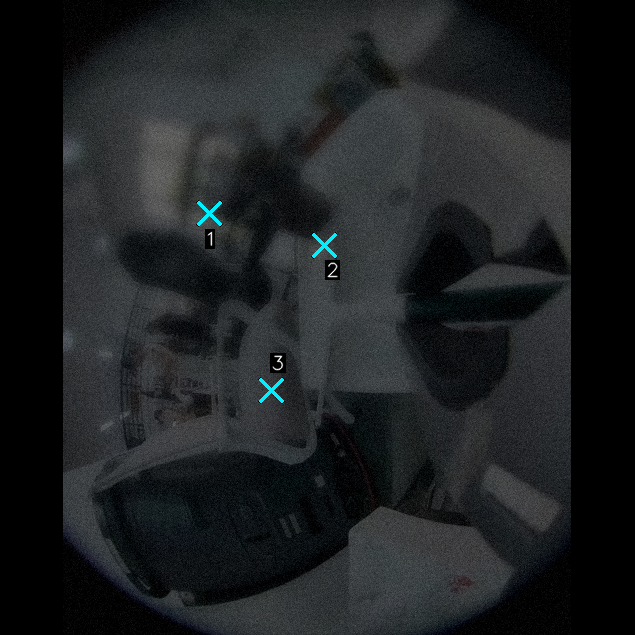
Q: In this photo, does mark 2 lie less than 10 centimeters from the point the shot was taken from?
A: no
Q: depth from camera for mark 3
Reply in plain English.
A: Mark 3 sits about 34.6 centimeters away.
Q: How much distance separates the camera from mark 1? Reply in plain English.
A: Close to 320.4 centimeters.
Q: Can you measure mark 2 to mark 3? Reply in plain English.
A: approx 35.0 centimeters
